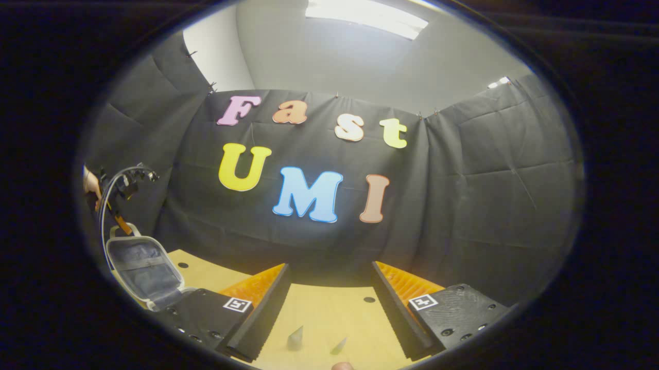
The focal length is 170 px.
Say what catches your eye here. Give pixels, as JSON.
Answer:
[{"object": "pale wooden tabletop", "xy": [329, 318]}]

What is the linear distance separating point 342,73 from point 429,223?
87.68 inches

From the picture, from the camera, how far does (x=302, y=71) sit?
1.711 metres

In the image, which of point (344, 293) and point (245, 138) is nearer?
point (344, 293)

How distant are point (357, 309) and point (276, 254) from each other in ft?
1.589

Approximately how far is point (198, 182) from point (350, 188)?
0.882 m

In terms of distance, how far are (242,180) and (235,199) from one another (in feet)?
0.390

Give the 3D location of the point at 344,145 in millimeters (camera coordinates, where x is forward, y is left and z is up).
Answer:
(878, -79, 283)

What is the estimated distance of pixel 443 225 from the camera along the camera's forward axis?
25.72 inches

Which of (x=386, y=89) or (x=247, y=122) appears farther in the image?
(x=386, y=89)

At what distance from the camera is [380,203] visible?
2.695ft

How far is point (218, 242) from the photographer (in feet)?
2.265

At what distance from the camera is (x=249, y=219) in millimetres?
741

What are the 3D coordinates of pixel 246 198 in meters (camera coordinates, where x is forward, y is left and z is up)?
(0.758, 0.434, -0.052)

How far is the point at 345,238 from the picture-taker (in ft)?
2.545

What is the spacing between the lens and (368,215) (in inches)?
31.61

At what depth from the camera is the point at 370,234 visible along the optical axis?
79.3cm

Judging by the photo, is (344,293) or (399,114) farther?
(399,114)
